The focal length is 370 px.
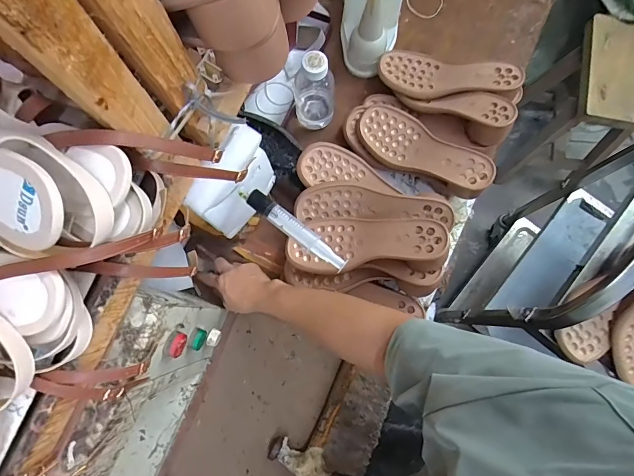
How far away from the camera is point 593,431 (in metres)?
0.19

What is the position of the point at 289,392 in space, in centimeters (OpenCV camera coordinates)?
(-4.5, 25.5, 61.4)

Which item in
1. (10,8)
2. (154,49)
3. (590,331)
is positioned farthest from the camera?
(590,331)

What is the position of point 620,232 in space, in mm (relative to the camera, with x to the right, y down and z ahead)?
(514, -9, 631)

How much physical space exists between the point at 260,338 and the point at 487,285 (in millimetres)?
807

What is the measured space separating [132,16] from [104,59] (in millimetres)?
32

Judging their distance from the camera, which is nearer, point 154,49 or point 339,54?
point 154,49

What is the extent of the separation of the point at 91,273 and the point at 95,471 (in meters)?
0.20

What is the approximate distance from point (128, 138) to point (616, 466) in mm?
350

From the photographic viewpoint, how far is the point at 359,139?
0.67m

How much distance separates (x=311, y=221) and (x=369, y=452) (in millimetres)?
381

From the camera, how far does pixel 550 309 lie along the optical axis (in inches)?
22.18

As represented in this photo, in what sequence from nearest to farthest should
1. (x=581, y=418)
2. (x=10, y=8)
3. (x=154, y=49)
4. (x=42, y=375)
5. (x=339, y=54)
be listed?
(x=10, y=8), (x=581, y=418), (x=154, y=49), (x=42, y=375), (x=339, y=54)

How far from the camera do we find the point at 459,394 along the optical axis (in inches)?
9.78

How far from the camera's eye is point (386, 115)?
665 mm

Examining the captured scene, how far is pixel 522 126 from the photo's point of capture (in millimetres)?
1447

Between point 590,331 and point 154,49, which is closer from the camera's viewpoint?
point 154,49

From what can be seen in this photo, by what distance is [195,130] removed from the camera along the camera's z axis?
34.2 cm

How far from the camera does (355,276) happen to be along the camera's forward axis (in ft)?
2.03

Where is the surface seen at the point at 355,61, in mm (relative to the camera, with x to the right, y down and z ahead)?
(74, -341, 719)

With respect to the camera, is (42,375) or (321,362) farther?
(321,362)

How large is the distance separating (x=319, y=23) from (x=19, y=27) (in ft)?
2.20

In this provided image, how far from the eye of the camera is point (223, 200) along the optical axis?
40.7cm
